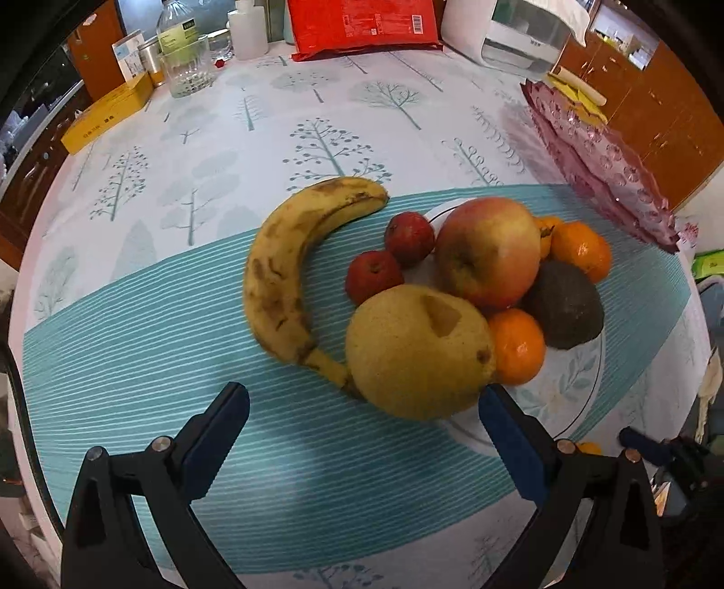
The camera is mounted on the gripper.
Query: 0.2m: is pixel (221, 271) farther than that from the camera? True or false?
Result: False
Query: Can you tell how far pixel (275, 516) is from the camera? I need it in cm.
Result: ~12.3cm
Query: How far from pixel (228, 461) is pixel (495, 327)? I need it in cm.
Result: ~17.0cm
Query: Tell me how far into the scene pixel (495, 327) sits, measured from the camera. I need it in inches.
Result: ~5.4in
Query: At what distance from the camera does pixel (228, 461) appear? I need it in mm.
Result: ~132mm
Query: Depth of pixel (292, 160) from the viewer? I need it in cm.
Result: ~21.0cm
